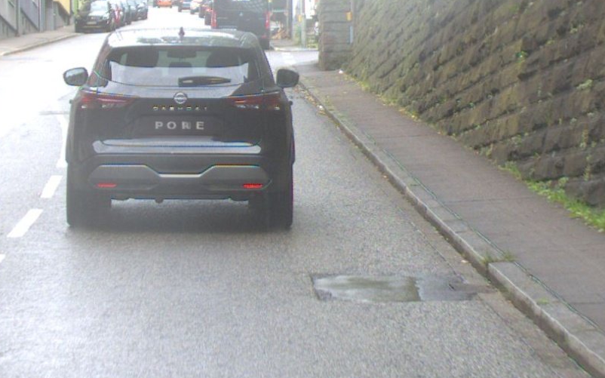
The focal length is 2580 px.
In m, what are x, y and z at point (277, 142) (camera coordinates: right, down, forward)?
(-0.19, -0.35, 19.68)

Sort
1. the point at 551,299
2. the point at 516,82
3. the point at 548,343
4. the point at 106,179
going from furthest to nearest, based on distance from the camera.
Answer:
the point at 516,82 > the point at 106,179 > the point at 551,299 > the point at 548,343

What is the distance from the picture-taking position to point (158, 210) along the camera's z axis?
64.6 feet

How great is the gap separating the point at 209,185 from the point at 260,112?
0.68 meters

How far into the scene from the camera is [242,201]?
64.9ft

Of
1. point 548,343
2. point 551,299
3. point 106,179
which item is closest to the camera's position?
point 548,343

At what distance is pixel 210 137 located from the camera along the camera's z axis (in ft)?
64.6

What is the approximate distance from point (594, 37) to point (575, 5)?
1247 mm

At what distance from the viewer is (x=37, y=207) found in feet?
73.7

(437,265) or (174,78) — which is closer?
(437,265)

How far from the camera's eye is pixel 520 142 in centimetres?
2744

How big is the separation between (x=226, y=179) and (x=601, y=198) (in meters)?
3.11

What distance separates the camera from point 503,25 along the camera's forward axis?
30.8 meters

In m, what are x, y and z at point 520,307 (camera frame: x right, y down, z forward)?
(1.29, 0.69, 15.36)

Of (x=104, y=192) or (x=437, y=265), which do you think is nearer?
(x=437, y=265)

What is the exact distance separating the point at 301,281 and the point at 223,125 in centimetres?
342

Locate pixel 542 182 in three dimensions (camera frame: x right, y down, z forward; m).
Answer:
(2.23, -0.06, 24.14)

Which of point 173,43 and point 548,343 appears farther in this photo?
point 173,43

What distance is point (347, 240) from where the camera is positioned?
19.8 m

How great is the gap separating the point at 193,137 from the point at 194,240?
0.79 metres

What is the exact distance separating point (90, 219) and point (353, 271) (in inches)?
121

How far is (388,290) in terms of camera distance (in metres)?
16.3

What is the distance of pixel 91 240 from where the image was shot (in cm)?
1950
